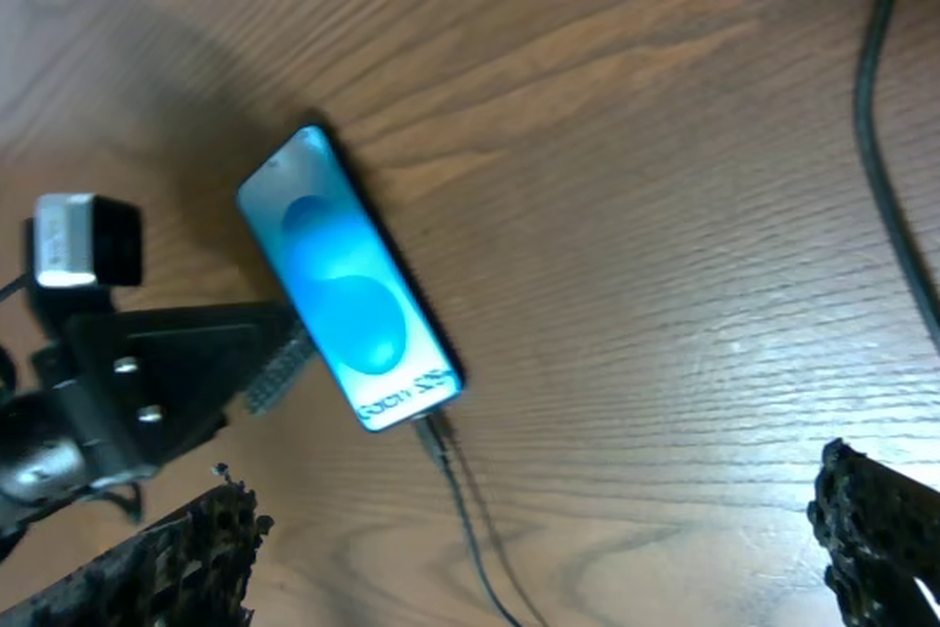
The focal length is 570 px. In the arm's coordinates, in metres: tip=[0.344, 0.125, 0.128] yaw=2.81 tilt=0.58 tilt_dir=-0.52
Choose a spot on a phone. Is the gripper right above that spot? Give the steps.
Phone: pixel (326, 246)
Spot straight below the gripper: (723, 304)
Gap right in the picture ≈ -0.201 m
Gap up in the picture ≈ 0.000 m
Picture right, in the arm's axes = (cos(yaw), sin(yaw)) = (cos(2.81), sin(2.81)) = (-0.946, 0.326)
Picture up, in the arm's axes = (-sin(yaw), cos(yaw)) = (-0.326, -0.946)
Move = gap right × picture right + gap up × picture up = -0.201 × (-0.946, 0.326) + 0.000 × (-0.326, -0.946) = (0.190, -0.066) m
Goal = tip + move = (0.344, 0.125) + (0.190, -0.066) = (0.534, 0.059) m
Length of the move = √(0.190² + (-0.066)²) = 0.201 m
Lined up (within 0.02 m)? 0.201 ≥ 0.02, so no
